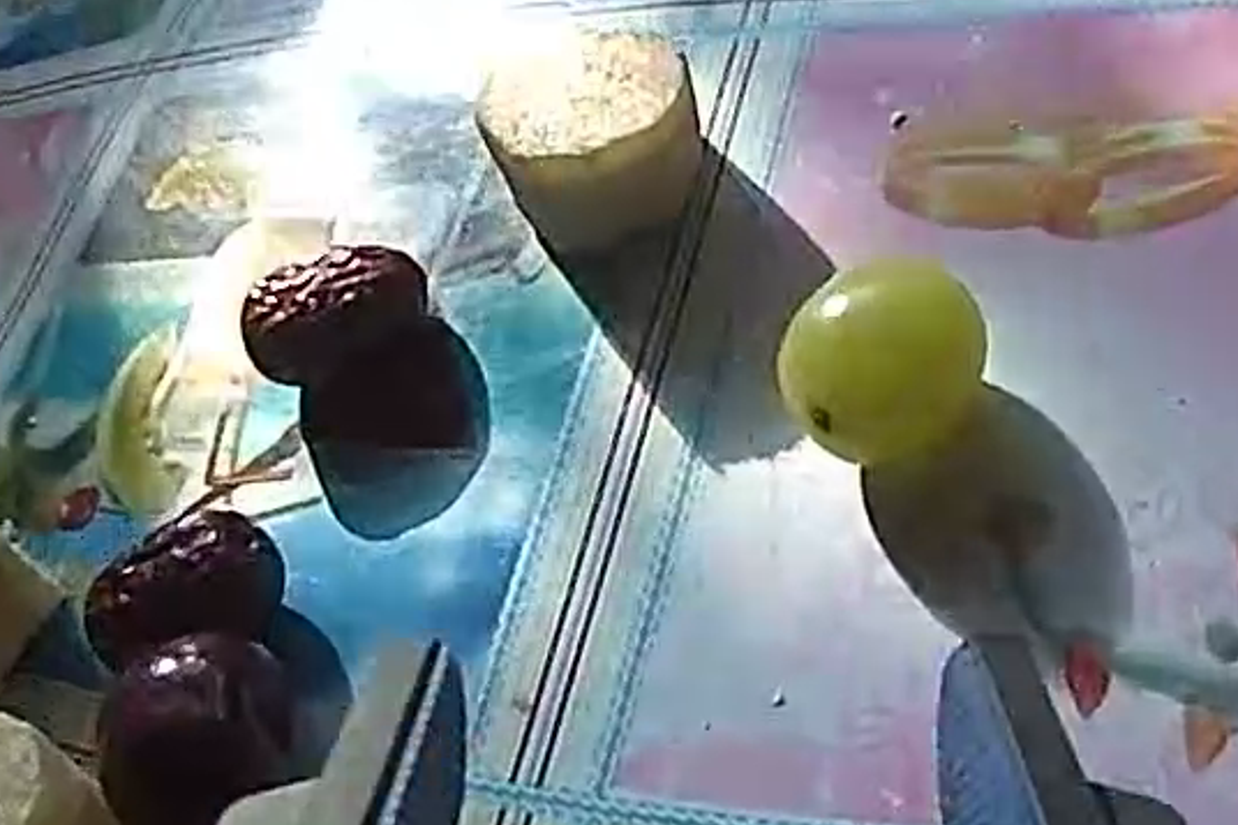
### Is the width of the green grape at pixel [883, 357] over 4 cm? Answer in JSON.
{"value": false}

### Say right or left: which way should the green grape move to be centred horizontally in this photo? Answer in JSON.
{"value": "left"}

